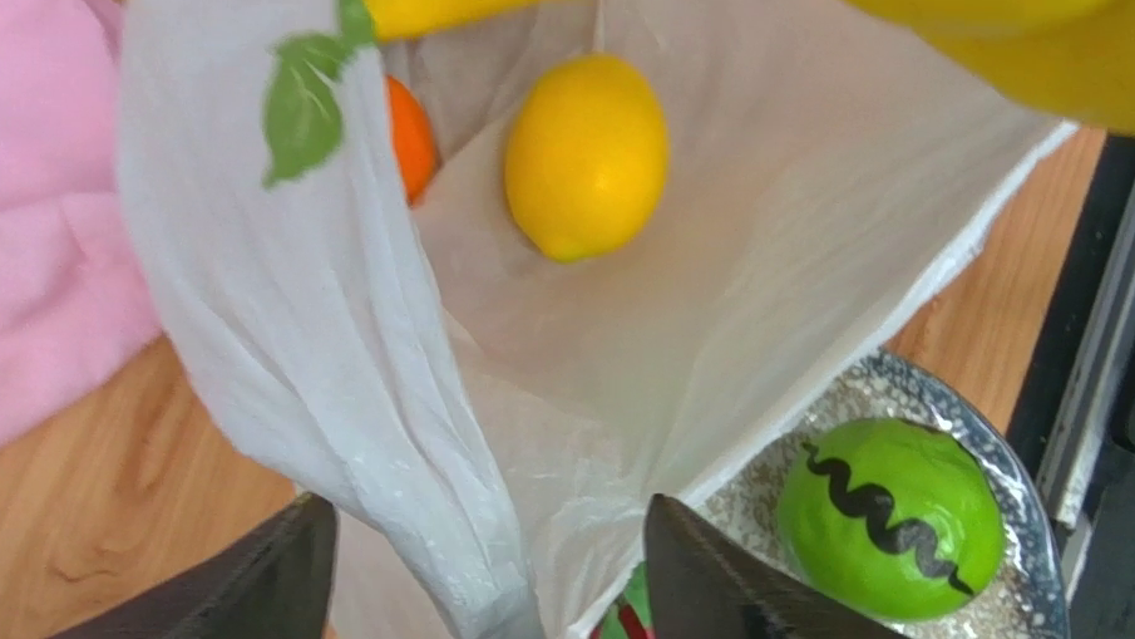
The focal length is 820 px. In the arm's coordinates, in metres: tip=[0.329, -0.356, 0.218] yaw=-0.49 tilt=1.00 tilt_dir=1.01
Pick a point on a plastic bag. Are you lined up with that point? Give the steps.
Plastic bag: at (429, 424)
Going straight down, the gripper lands at: (490, 519)
Error right in the picture ≈ -0.012 m
Error up in the picture ≈ 0.015 m
Picture right, in the arm's axes = (cos(yaw), sin(yaw)) = (cos(-0.49), sin(-0.49)) = (0.882, -0.471)
Picture up, in the arm's axes = (-sin(yaw), cos(yaw)) = (0.471, 0.882)
Move = error right * picture right + error up * picture up = -0.012 * (0.882, -0.471) + 0.015 * (0.471, 0.882) = (-0.004, 0.019) m
Target = tip + move = (0.329, -0.356) + (-0.004, 0.019) = (0.325, -0.337) m
Length of the move = sqrt((-0.004)^2 + 0.019^2) = 0.019 m
Lined up (within 0.02 m)? 0.019 < 0.02, so yes
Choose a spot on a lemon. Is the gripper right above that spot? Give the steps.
Lemon: at (586, 148)
Going straight down, the gripper lands at: (490, 519)
Error right in the picture ≈ 0.052 m
Error up in the picture ≈ 0.142 m
Picture right, in the arm's axes = (cos(yaw), sin(yaw)) = (cos(-0.49), sin(-0.49)) = (0.882, -0.471)
Picture up, in the arm's axes = (-sin(yaw), cos(yaw)) = (0.471, 0.882)
Move = error right * picture right + error up * picture up = 0.052 * (0.882, -0.471) + 0.142 * (0.471, 0.882) = (0.113, 0.101) m
Target = tip + move = (0.329, -0.356) + (0.113, 0.101) = (0.442, -0.255) m
Length of the move = sqrt(0.113^2 + 0.101^2) = 0.152 m
Lined up (within 0.02 m)? 0.152 >= 0.02, so no
